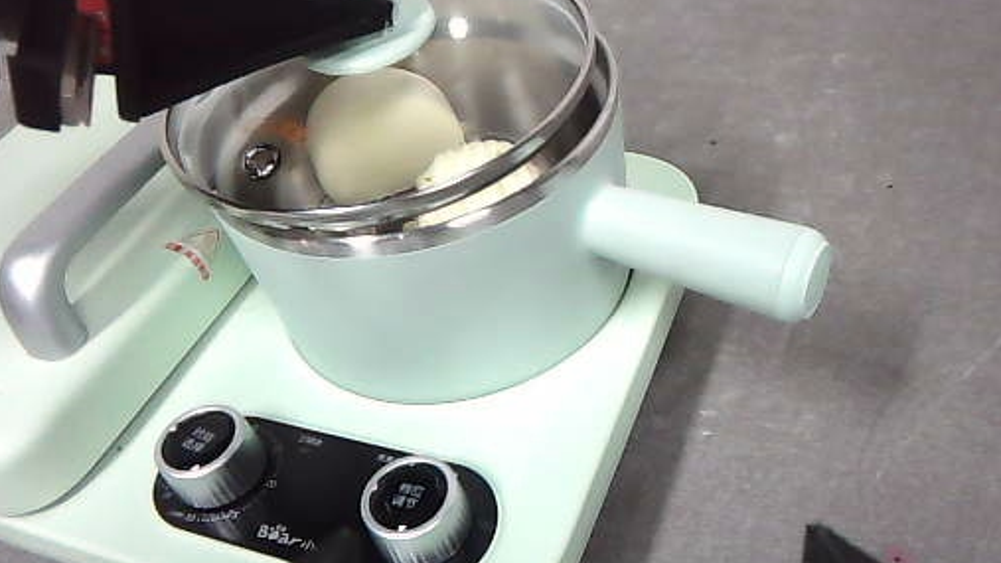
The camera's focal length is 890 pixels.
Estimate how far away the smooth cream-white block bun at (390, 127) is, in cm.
36.1
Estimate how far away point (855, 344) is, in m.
0.401
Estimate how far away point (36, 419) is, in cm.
31.9
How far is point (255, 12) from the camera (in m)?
0.265
